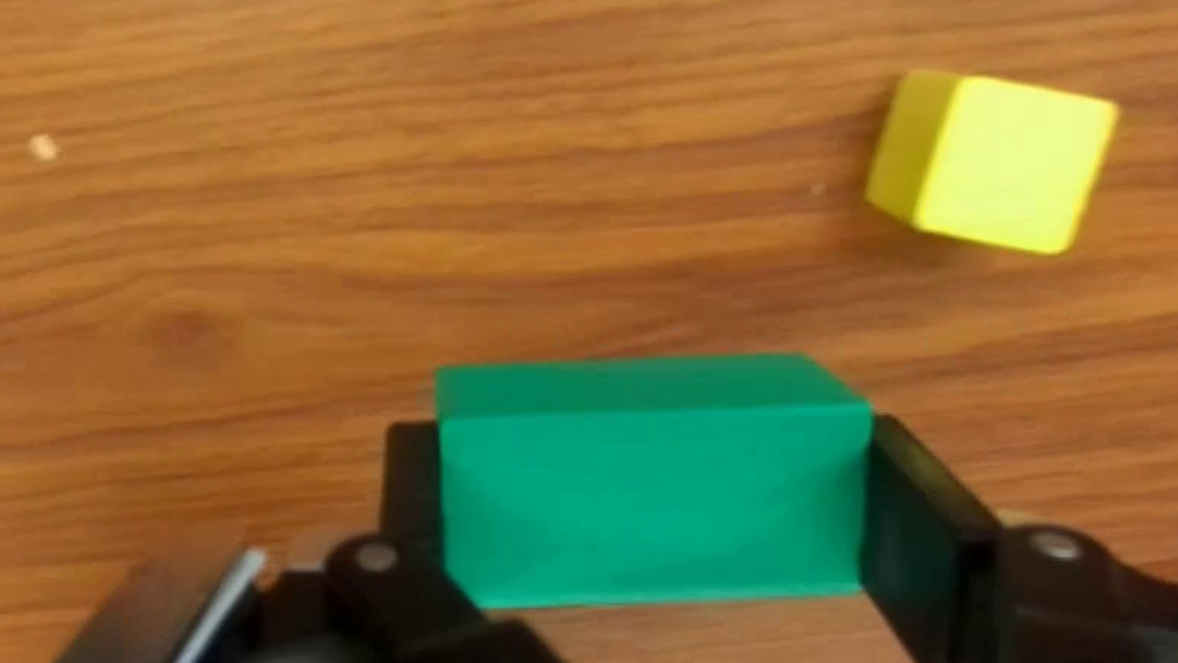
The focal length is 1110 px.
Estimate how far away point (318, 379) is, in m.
0.258
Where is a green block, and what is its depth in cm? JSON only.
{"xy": [654, 513], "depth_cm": 15.8}
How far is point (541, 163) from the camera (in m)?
0.243
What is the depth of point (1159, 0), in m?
0.228
